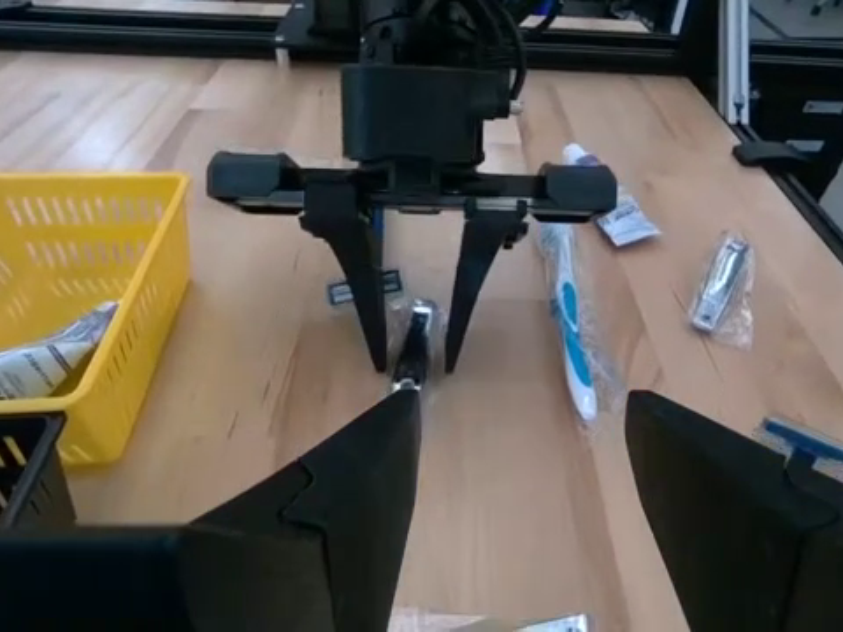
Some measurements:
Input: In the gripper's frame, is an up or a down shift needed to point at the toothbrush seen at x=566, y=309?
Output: down
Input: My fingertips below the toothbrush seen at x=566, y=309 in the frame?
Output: yes
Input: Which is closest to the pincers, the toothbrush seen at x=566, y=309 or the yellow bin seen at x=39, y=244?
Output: toothbrush
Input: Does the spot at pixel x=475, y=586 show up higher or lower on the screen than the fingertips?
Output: lower
